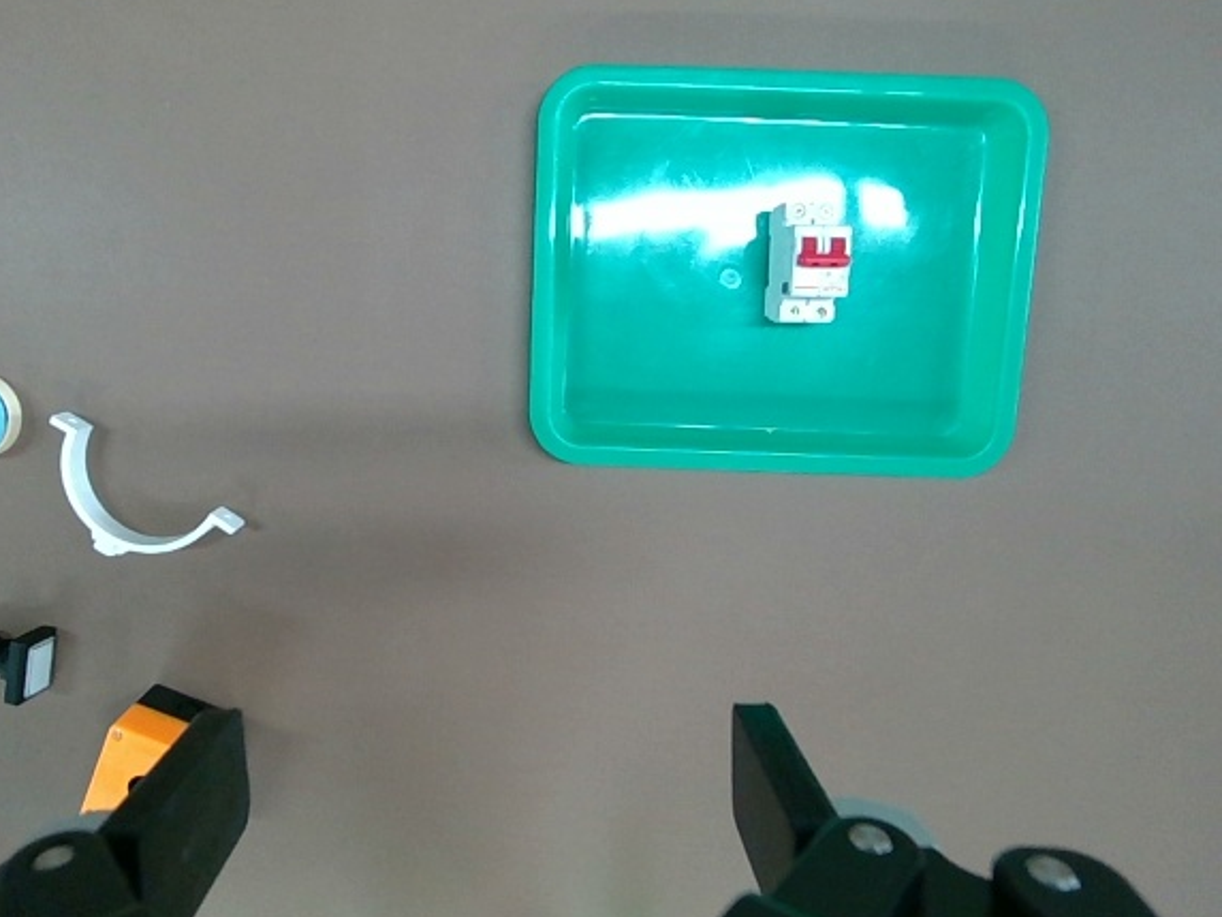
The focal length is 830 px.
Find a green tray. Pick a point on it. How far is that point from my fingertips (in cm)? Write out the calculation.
Where the fingertips would meet: at (489, 721), depth ≈ 16.4 cm
Green tray: at (663, 368), depth ≈ 58.7 cm
Forward = object depth − fingertip depth = 58.7 − 16.4 = 42.3 cm
Right of the fingertips ≈ 9.6 cm
Down from the fingertips ≈ -9.6 cm
Total distance = √(forward² + right² + down²) = √(42.3² + 9.6² + (-9.6)²) = 44.4 cm
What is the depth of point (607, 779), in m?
0.63
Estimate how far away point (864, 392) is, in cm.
58.6
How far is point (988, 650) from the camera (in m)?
0.61
